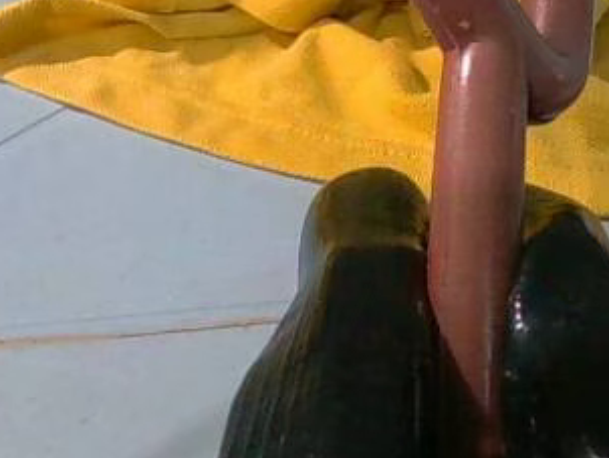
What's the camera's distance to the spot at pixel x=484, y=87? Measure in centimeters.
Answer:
Approximately 6.9 centimeters.
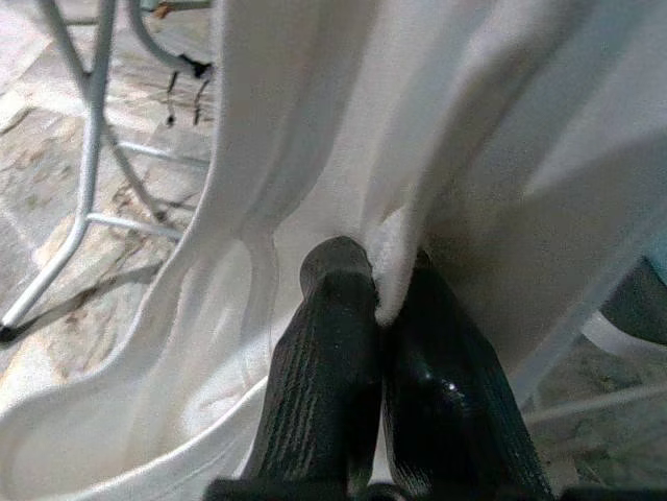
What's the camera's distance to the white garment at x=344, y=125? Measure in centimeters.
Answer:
Approximately 8.1 centimeters.
